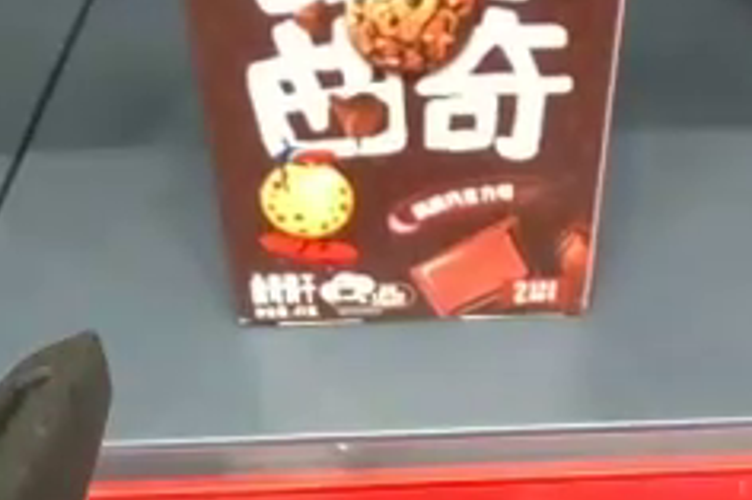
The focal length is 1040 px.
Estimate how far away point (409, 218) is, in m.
0.266
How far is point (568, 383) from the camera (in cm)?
26.4
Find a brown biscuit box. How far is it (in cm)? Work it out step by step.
Position in the image: (396, 55)
Edge pixels: (199, 78), (610, 78)
Span in the image = 610 − 199 = 411 px
Physical span ≈ 9.6 cm
Depth = focal length × physical span / span in the image = 1040 × 9.6 / 411 = 24.3 cm
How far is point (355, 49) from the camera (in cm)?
23.3
